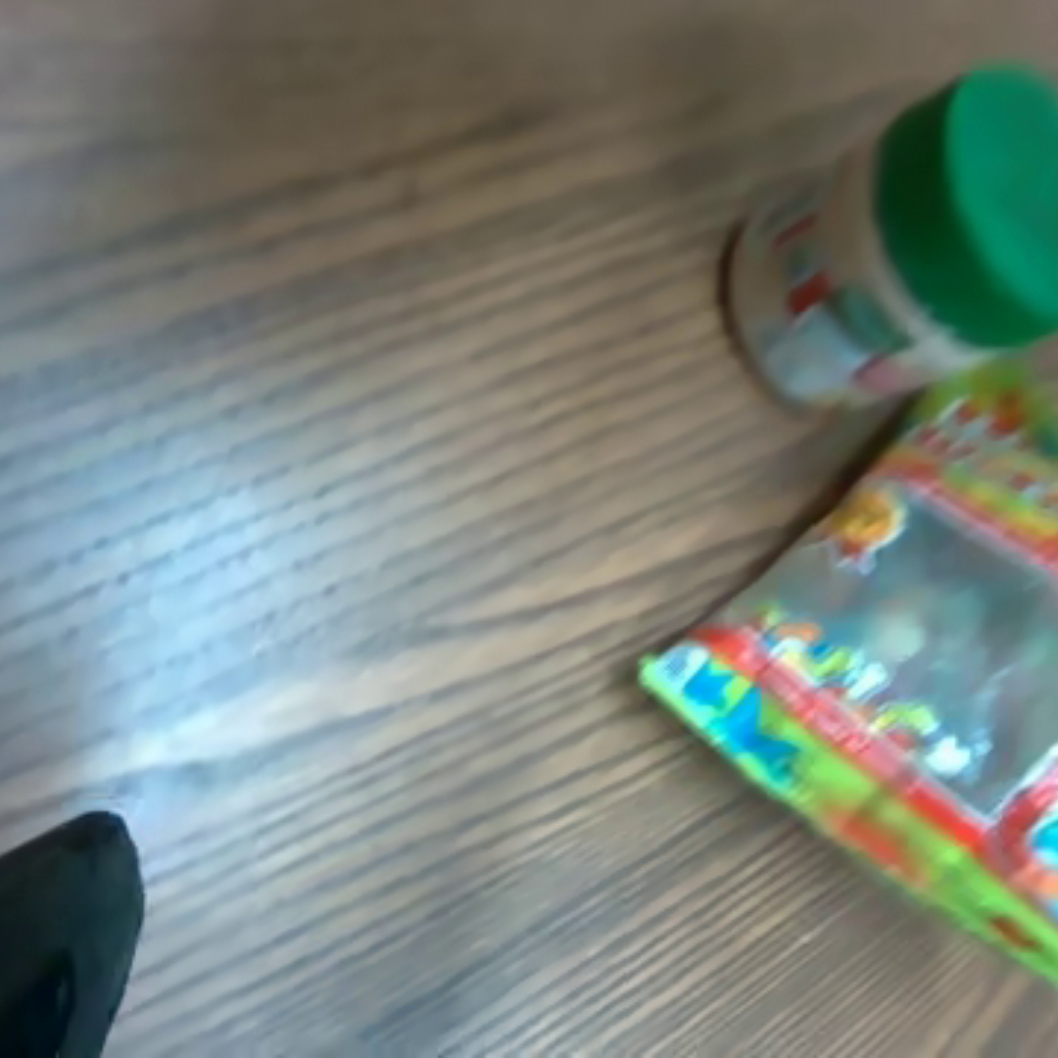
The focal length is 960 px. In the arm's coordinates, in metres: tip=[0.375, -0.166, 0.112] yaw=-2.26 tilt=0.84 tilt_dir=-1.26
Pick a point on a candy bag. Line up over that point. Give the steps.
Candy bag: at (924, 680)
Where the gripper would land: (316, 803)
Error right in the picture ≈ 0.132 m
Error up in the picture ≈ 0.028 m
Picture right, in the arm's axes = (cos(yaw), sin(yaw)) = (cos(-2.26), sin(-2.26)) = (-0.636, -0.772)
Picture up, in the arm's axes = (-sin(yaw), cos(yaw)) = (0.772, -0.636)
Move = error right × picture right + error up × picture up = 0.132 × (-0.636, -0.772) + 0.028 × (0.772, -0.636) = (-0.062, -0.120) m
Target = tip + move = (0.375, -0.166) + (-0.062, -0.120) = (0.313, -0.286) m
Length of the move = √((-0.062)² + (-0.120)²) = 0.135 m
Lined up before moving (within 0.02 m)? 0.135 ≥ 0.02, so no
